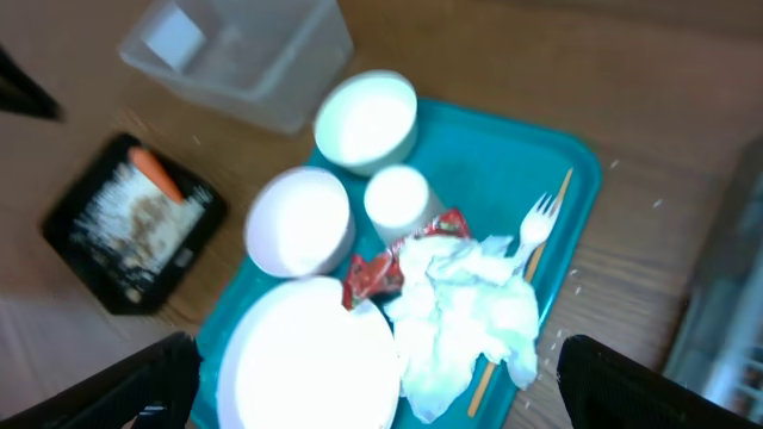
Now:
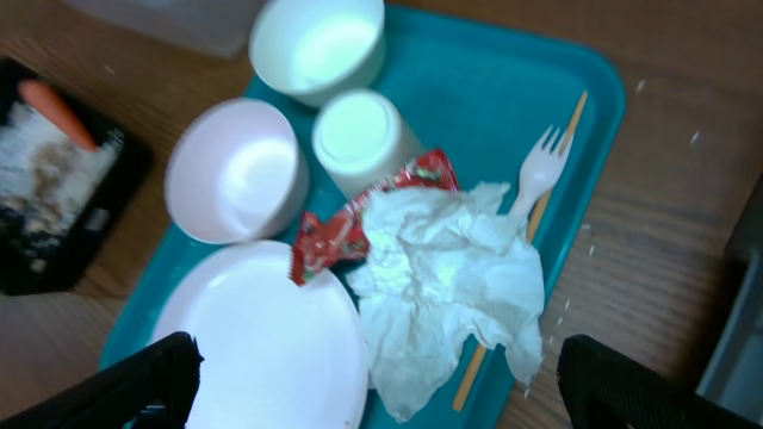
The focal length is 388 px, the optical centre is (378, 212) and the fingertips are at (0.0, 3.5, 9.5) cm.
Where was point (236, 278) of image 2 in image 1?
[296, 304]
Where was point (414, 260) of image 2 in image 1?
[438, 291]
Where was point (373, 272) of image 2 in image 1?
[406, 299]
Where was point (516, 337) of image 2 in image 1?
[517, 355]
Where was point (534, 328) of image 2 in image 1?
[532, 349]
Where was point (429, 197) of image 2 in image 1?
[449, 243]
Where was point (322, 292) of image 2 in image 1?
[364, 317]
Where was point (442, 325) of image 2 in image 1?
[459, 345]
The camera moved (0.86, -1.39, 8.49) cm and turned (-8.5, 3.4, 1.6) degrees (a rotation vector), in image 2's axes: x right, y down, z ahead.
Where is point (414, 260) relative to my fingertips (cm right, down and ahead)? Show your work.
In image 1: (438, 291)
Lens distortion: small
Corrected for the turn = (438, 291) rotated by (8.5, -3.4, -1.6) degrees = (415, 231)
Disparity in y = 231 - 260 = -29 px
Pixels from centre = 231 - 212 = 19 px
Depth = (focal length * move down - pixels from centre * move ahead) / disparity = (388 * (-1.39) - 19 * 8.49) / (-29) = (-539.32 - 161.31) / (-29) = -700.63 / (-29) = 24.2 cm
Right of the camera = (x - centre x) * depth / focal length = (414 - 378) * 24.2 / 388 = 2.2 cm
Down from the camera = (y - centre y) * depth / focal length = (260 - 212) * 24.2 / 388 = 3.0 cm
Offset = (right, down, depth) - fingertips = (2.2, 3.0, 24.2) - (0.0, 3.5, 9.5) = (2.2, -0.5, 14.7) cm
Is that point where the fingertips would close? no
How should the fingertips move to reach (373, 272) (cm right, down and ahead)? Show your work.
In image 1: (406, 299)
Lens distortion: small
Corrected for the turn = (406, 299) rotated by (8.5, -3.4, -1.6) degrees = (384, 239)
Disparity in y = 239 - 272 = -33 px
Pixels from centre = 239 - 212 = 27 px
Depth = (focal length * move down - pixels from centre * move ahead) / disparity = (388 * (-1.39) - 27 * 8.49) / (-33) = (-539.32 - 229.23) / (-33) = -768.55 / (-33) = 23.3 cm
Right of the camera = (x - centre x) * depth / focal length = (373 - 378) * 23.3 / 388 = -0.3 cm
Down from the camera = (y - centre y) * depth / focal length = (272 - 212) * 23.3 / 388 = 3.6 cm
Offset = (right, down, depth) - fingertips = (-0.3, 3.6, 23.3) - (0.0, 3.5, 9.5) = (-0.3, 0.1, 13.8) cm
Is that point where the fingertips would close? no
